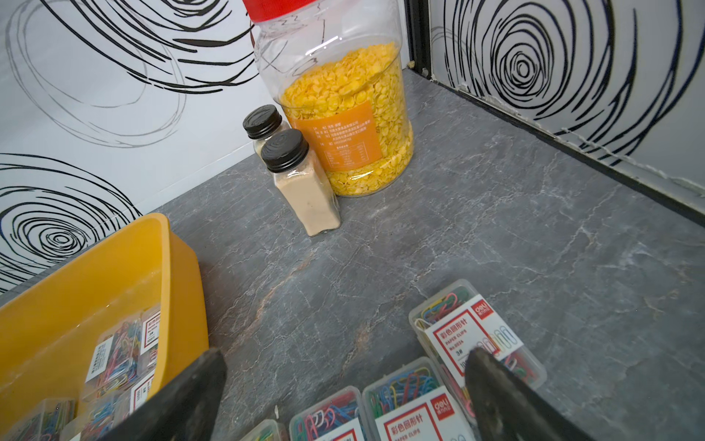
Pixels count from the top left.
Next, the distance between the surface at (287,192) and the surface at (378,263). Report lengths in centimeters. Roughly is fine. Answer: Somewhere around 11cm.
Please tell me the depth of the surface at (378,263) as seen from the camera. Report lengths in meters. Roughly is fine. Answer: About 0.24m.
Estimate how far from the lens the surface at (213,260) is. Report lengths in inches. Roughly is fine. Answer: 13in or so.
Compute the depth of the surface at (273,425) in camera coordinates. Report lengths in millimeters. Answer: Close to 173mm.
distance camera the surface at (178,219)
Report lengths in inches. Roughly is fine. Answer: 16in.
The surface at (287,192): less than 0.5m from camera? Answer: Yes.
